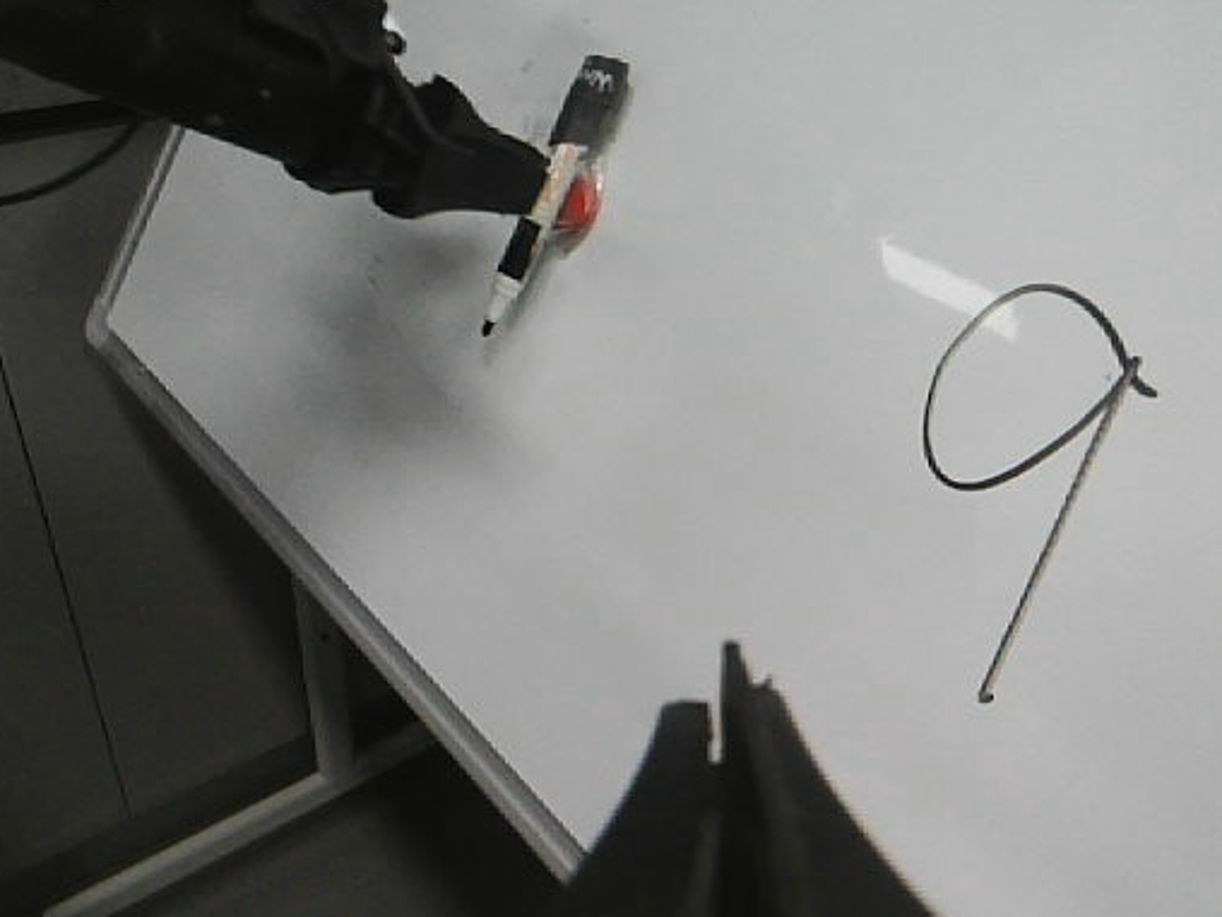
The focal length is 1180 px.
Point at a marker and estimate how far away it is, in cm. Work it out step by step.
Location: (595, 99)
Opposite edges: (487, 336), (613, 58)
Size in the image = √((613 − 487)² + (336 − 58)²) = 305 px
Actual size ≈ 14.2 cm
Depth = focal length × actual size ÷ size in the image = 1180 × 14.2 ÷ 305 = 54.9 cm
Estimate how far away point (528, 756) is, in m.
0.53
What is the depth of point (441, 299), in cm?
61.4
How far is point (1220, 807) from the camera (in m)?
0.36
